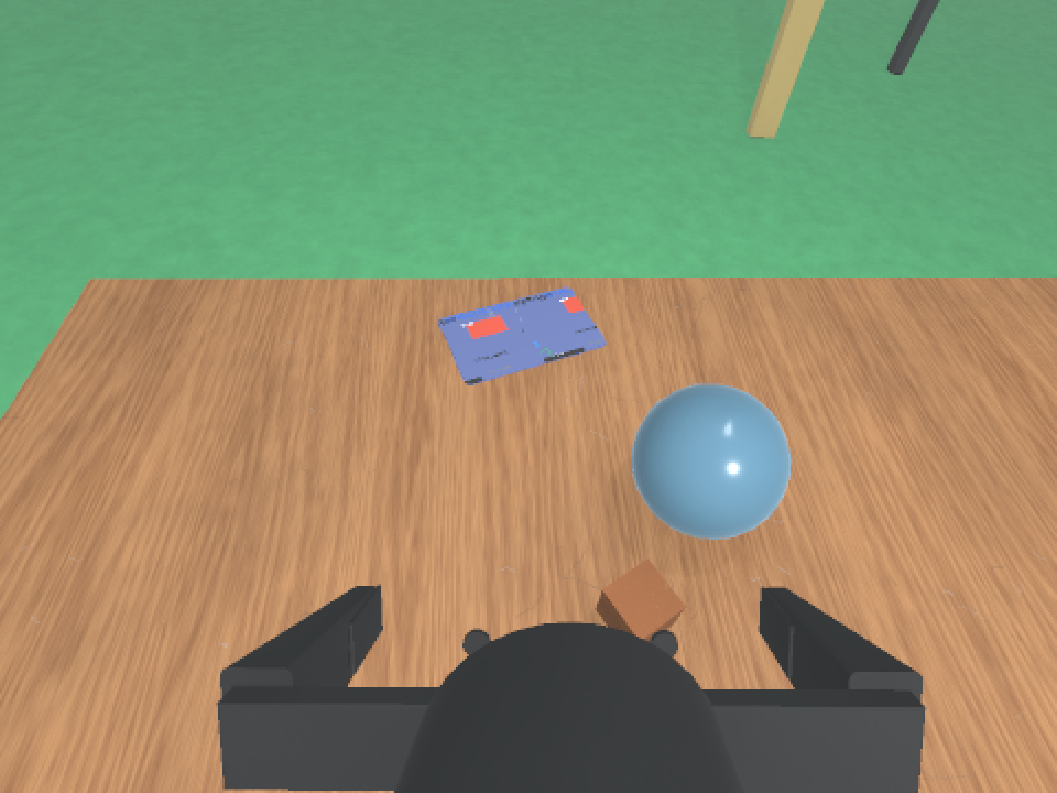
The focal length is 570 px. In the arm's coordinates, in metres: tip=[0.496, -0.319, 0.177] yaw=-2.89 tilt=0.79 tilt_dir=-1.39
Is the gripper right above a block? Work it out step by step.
Block: pixel (639, 602)
Where the gripper would land, going straight down: (554, 674)
Offset right in the picture ≈ 0.030 m
Offset up in the picture ≈ 0.022 m
Picture right, in the arm's axes = (cos(yaw), sin(yaw)) = (cos(-2.89), sin(-2.89)) = (-0.969, -0.249)
Picture up, in the arm's axes = (-sin(yaw), cos(yaw)) = (0.249, -0.969)
Move = offset right · picture right + offset up · picture up = 0.030 · (-0.969, -0.249) + 0.022 · (0.249, -0.969) = (-0.024, -0.029) m
Target = tip + move = (0.496, -0.319) + (-0.024, -0.029) = (0.472, -0.348) m
Distance to move = √((-0.024)² + (-0.029)²) = 0.038 m
Lined up (within 0.02 m)? 0.038 ≥ 0.02, so no
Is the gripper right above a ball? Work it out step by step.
Ball: pixel (710, 461)
Where the gripper would land, going straight down: (554, 674)
Offset right in the picture ≈ 0.053 m
Offset up in the picture ≈ 0.063 m
Picture right, in the arm's axes = (cos(yaw), sin(yaw)) = (cos(-2.89), sin(-2.89)) = (-0.969, -0.249)
Picture up, in the arm's axes = (-sin(yaw), cos(yaw)) = (0.249, -0.969)
Move = offset right · picture right + offset up · picture up = 0.053 · (-0.969, -0.249) + 0.063 · (0.249, -0.969) = (-0.036, -0.074) m
Target = tip + move = (0.496, -0.319) + (-0.036, -0.074) = (0.460, -0.393) m
Distance to move = √((-0.036)² + (-0.074)²) = 0.082 m
Lined up (within 0.02 m)? 0.082 ≥ 0.02, so no
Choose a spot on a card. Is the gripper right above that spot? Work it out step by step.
Card: pixel (518, 335)
Where the gripper would land, going straight down: (554, 674)
Offset right in the picture ≈ -0.026 m
Offset up in the picture ≈ 0.180 m
Picture right, in the arm's axes = (cos(yaw), sin(yaw)) = (cos(-2.89), sin(-2.89)) = (-0.969, -0.249)
Picture up, in the arm's axes = (-sin(yaw), cos(yaw)) = (0.249, -0.969)
Move = offset right · picture right + offset up · picture up = -0.026 · (-0.969, -0.249) + 0.180 · (0.249, -0.969) = (0.070, -0.168) m
Target = tip + move = (0.496, -0.319) + (0.070, -0.168) = (0.566, -0.487) m
Distance to move = √(0.070² + (-0.168)²) = 0.182 m
Lined up (within 0.02 m)? 0.182 ≥ 0.02, so no
